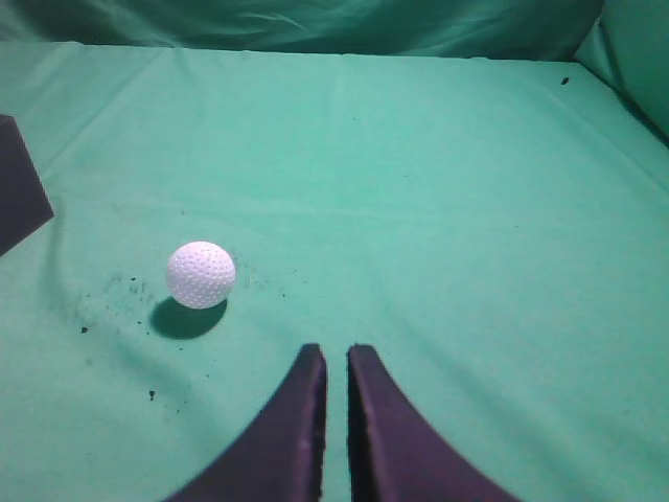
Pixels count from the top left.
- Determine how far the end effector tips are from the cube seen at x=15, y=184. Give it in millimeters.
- 310 mm.
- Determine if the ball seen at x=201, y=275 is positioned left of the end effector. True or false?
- True.
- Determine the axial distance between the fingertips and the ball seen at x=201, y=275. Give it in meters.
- 0.149 m.
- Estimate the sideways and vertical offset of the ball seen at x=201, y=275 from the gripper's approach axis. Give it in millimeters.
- Left by 69 mm, down by 65 mm.
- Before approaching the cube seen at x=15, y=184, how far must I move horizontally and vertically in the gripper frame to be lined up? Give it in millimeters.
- Left by 204 mm, down by 39 mm.
